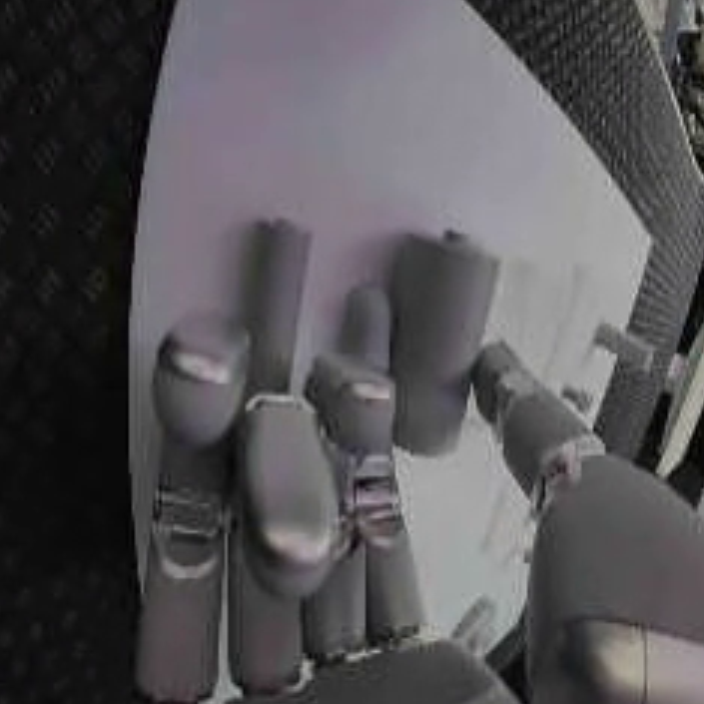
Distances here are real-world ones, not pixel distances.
Going straight from pixel (106,169) to pixel (450,477) covers 0.19 m.
Of the pair pixel (582,19) and pixel (106,169), the one farther out is pixel (582,19).
Comparing pixel (253,79) with pixel (450,477), the nearer to the camera is pixel (253,79).
Between pixel (253,79) and pixel (193,25), the distance is 0.02 m.
The estimated depth of pixel (193,25) from the camera is 0.08 m.
The distance between the lens and pixel (151,139) is 0.09 m.
Pixel (223,40) appears at a camera distance of 0.09 m.
